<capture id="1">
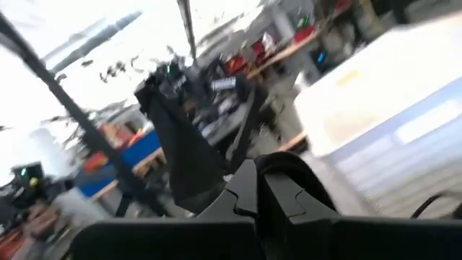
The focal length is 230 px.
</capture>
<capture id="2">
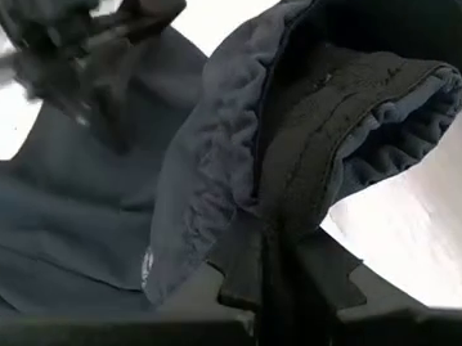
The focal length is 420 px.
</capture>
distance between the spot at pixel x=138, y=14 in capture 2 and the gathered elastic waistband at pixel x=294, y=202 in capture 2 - 0.3 meters
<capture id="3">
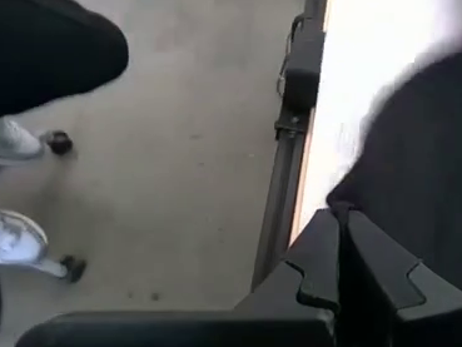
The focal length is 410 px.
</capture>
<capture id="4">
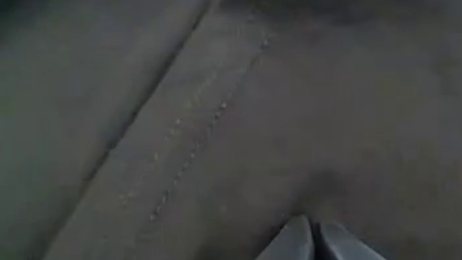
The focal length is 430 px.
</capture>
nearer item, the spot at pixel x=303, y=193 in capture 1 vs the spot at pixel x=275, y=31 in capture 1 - The spot at pixel x=303, y=193 in capture 1
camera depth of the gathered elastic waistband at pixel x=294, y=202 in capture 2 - 0.1 meters
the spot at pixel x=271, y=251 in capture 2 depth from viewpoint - 0.1 meters
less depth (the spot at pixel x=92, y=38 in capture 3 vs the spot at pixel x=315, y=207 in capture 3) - The spot at pixel x=315, y=207 in capture 3
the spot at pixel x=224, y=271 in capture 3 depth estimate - 1.0 meters
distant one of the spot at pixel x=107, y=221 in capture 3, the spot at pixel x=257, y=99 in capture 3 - The spot at pixel x=257, y=99 in capture 3
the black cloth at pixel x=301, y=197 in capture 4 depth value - 0.1 meters
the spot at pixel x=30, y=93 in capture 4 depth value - 0.1 meters
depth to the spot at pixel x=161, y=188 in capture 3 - 1.1 meters
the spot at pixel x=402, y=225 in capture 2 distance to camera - 0.3 meters
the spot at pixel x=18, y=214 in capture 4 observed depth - 0.1 meters
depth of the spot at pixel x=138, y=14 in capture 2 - 0.3 meters
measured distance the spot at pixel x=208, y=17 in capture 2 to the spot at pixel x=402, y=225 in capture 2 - 0.3 meters
